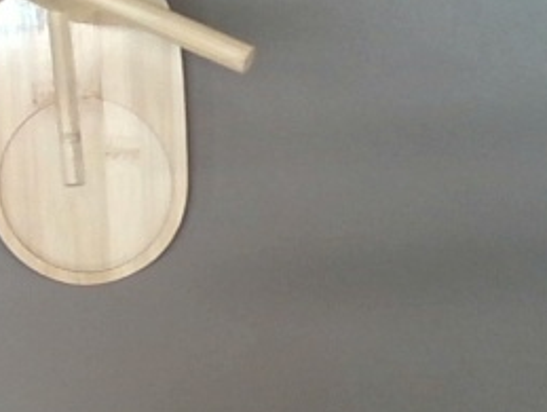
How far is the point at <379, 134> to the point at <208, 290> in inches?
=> The straight-line distance between the point at <379, 134> and the point at <208, 290> is 6.3 in.
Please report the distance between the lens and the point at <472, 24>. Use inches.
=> The estimated depth of the point at <472, 24> from the camera is 22.6 in.
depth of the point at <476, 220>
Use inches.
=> By my estimate, the point at <476, 220> is 23.6 in from the camera.
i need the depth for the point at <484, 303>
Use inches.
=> The z-distance from the camera to the point at <484, 303> is 24.1 in.
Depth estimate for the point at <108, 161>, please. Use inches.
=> The distance between the lens and the point at <108, 161> is 21.4 in.
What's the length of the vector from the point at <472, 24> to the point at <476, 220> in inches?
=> In the real scene, the point at <472, 24> and the point at <476, 220> are separated by 5.3 in, point to point.
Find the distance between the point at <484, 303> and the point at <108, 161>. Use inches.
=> A straight line from the point at <484, 303> to the point at <108, 161> would be 11.3 in long.
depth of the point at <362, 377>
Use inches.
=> The point at <362, 377> lies at roughly 24.0 in from the camera.
